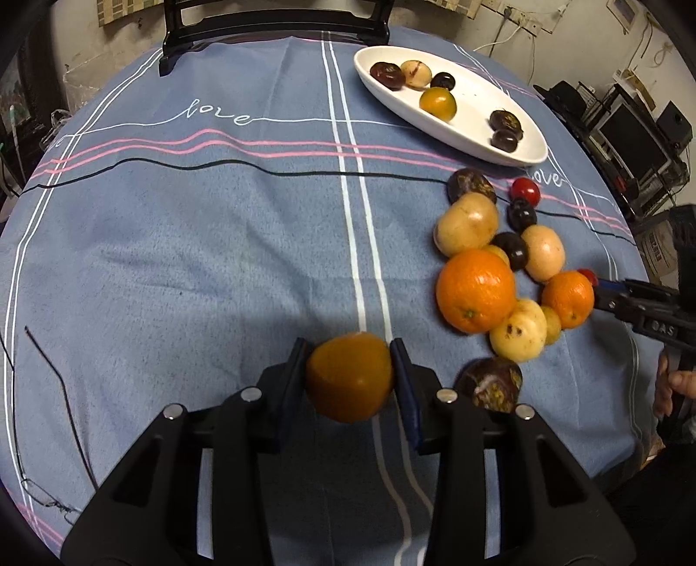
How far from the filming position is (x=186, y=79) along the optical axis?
0.215 m

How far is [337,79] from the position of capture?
247 mm

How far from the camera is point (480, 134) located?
246mm

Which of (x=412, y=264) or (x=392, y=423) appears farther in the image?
(x=412, y=264)

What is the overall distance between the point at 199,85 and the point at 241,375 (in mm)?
301

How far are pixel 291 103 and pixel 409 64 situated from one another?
0.153 meters

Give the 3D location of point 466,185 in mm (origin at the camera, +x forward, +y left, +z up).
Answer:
(177, -89, 68)

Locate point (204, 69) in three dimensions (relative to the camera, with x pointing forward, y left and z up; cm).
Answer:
(22.9, 18.5, 26.7)

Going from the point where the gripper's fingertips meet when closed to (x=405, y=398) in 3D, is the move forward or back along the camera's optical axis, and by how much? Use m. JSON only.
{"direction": "back", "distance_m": 0.047}

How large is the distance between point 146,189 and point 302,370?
16.1 centimetres

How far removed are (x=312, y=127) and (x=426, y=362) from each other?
0.198 metres

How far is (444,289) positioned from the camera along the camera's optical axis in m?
0.135

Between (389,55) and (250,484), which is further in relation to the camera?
(389,55)

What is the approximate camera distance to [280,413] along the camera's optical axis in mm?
70

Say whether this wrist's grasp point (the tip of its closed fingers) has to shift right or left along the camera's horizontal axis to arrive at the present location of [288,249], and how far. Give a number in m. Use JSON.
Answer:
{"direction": "left", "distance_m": 0.033}

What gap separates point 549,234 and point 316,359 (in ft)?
0.625

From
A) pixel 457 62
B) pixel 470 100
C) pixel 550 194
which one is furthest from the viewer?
pixel 457 62

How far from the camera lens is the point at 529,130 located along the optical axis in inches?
10.22

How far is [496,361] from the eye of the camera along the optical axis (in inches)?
4.89

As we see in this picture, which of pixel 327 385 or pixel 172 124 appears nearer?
pixel 327 385

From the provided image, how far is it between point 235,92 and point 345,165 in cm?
15.5

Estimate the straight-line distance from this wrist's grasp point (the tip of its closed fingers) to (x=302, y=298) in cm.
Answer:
3.3

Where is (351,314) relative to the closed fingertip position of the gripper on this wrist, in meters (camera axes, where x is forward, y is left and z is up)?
(0.009, -0.002, 0.015)

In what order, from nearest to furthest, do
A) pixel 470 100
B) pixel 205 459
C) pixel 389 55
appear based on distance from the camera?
pixel 205 459
pixel 389 55
pixel 470 100

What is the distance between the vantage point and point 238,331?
4.84 inches

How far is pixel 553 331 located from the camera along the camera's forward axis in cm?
13.6

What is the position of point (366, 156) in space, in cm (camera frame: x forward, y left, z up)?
(19.4, -1.5, 9.4)
